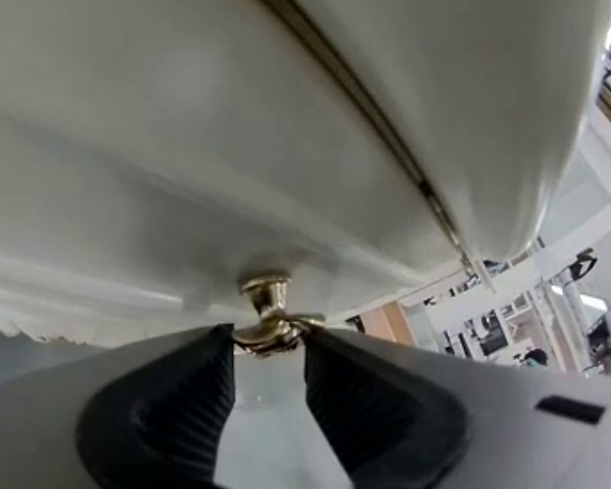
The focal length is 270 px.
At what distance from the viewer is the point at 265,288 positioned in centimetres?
10.9

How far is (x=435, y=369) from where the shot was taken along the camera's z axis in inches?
2.82

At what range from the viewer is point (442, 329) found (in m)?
3.15

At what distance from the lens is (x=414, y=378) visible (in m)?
0.07

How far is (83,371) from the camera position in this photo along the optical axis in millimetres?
57
